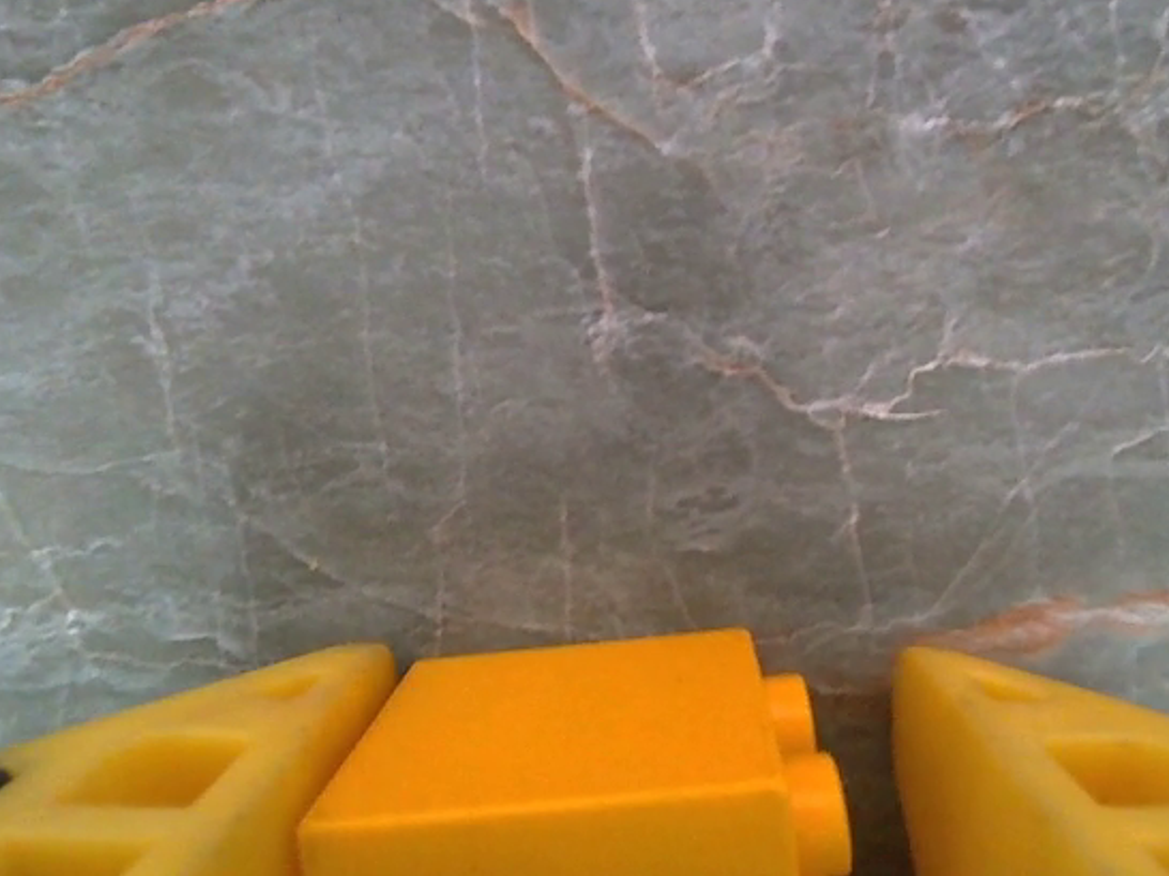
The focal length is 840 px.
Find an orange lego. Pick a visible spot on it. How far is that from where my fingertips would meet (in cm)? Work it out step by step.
Where the fingertips would meet: at (645, 686), depth: about 9.3 cm
Orange lego: at (626, 765), depth: about 6.7 cm
Ahead = object depth - fingertip depth = 6.7 - 9.3 = -2.6 cm
Right of the fingertips: about -0.2 cm
Down from the fingertips: about -0.4 cm
Straight-line distance = sqrt(ahead^2 + right^2 + down^2) = sqrt((-2.6)^2 + (-0.2)^2 + (-0.4)^2) = 2.6 cm
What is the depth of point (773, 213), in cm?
9.0
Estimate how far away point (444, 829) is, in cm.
6.3
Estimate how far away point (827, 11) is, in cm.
8.8
